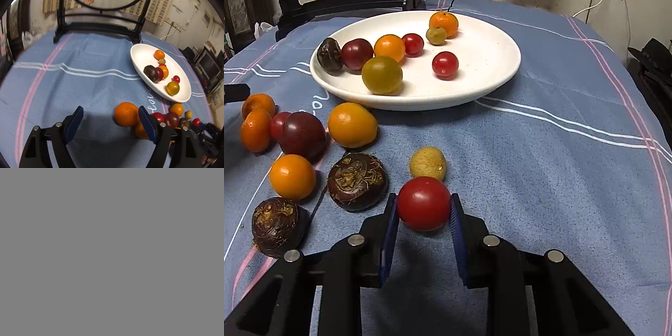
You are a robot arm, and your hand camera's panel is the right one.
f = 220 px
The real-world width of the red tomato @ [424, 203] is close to 1.1 in.
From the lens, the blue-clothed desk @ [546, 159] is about 6.4 in away.
